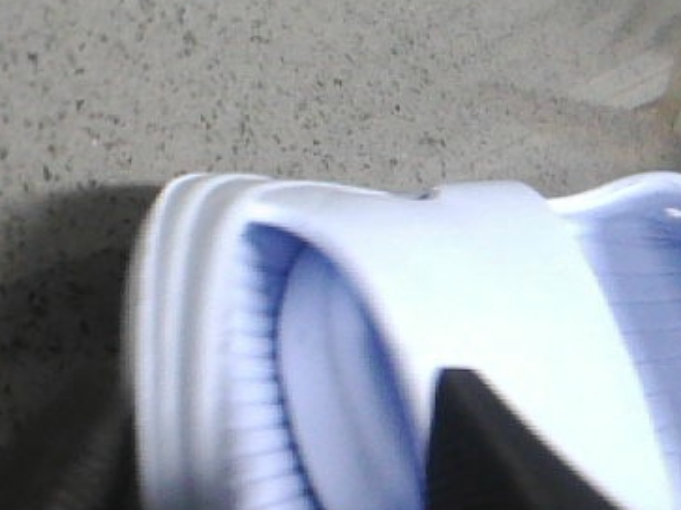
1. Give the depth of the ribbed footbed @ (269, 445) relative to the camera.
6.0 inches or so.
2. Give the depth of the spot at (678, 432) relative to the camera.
9.7 inches or so.
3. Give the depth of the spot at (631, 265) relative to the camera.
10.5 inches or so.
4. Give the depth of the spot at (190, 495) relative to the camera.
5.4 inches or so.
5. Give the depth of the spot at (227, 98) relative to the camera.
9.5 inches or so.
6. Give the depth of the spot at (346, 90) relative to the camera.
11.4 inches or so.
